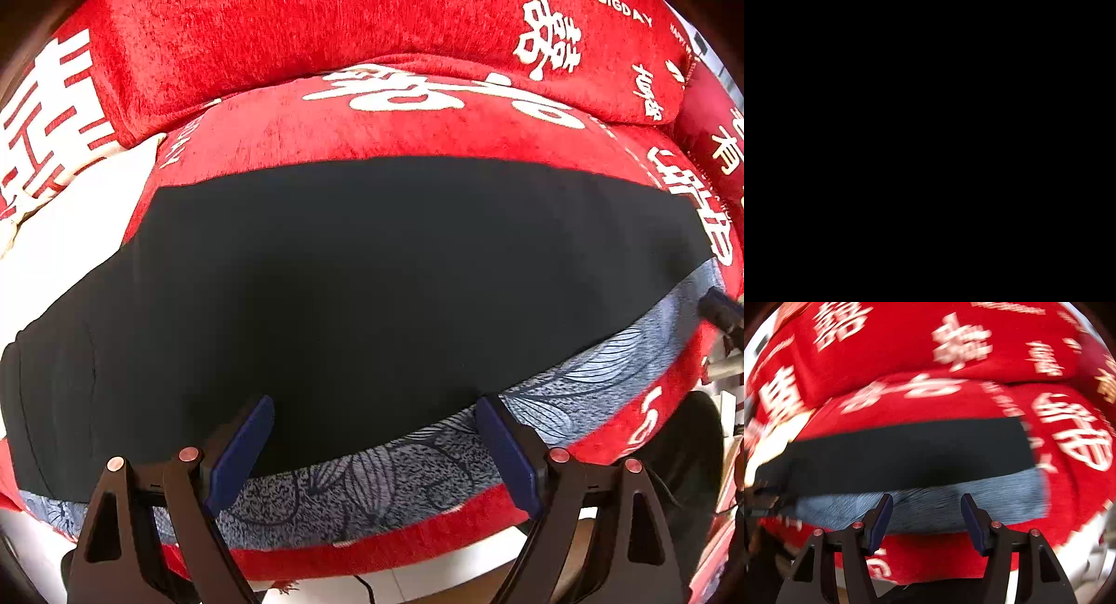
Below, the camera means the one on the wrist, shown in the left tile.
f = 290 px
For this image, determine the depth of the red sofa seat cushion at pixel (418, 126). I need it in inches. About 8.0 in
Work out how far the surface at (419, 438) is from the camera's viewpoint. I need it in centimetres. About 10.7 cm
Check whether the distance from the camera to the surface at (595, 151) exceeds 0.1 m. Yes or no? Yes
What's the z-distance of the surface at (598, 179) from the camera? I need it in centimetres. About 17.7 cm
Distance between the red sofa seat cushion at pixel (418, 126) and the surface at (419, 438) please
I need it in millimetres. About 231 mm
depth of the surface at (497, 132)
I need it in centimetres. About 20.5 cm
